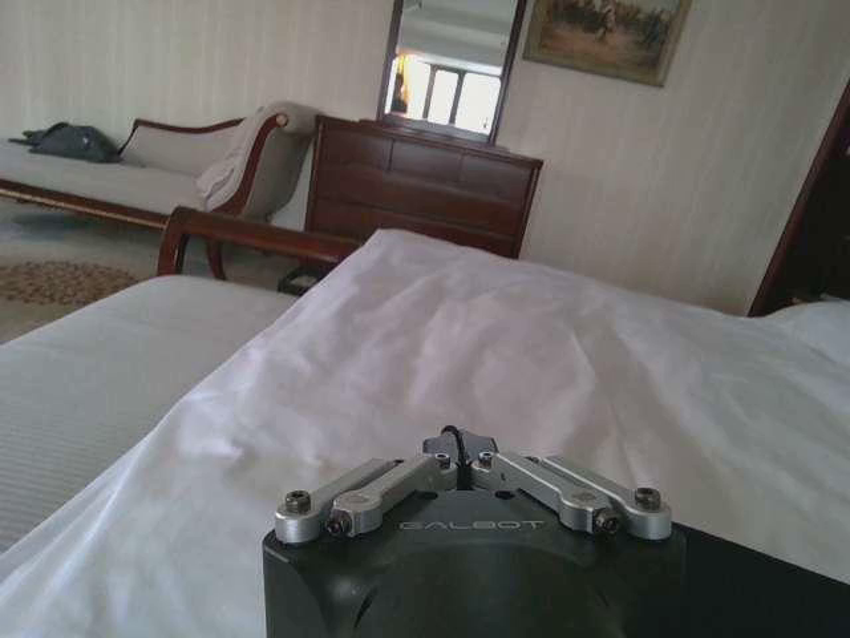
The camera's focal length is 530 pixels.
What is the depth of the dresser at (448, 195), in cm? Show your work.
True span ≈ 113.1 cm
Opposite edges: (312, 171), (528, 210)
Span in the image = √((528 - 312)² + (210 - 171)²) = 219 px
Distance from the camera = focal length · true span / span in the image = 530 · 113.1 / 219 = 273.7 cm
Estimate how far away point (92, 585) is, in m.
0.268
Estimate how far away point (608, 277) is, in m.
3.264
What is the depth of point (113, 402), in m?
0.717
